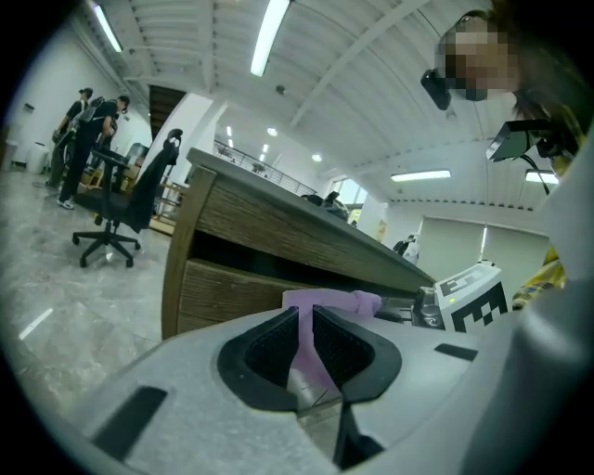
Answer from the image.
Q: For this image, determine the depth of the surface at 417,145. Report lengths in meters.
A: 1.762
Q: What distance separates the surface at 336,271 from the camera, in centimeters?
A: 18.8
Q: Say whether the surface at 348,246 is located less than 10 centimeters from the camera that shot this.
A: nope
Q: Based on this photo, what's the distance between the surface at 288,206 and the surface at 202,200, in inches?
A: 3.2
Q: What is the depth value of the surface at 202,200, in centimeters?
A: 10.6
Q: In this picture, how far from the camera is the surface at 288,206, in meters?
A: 0.140
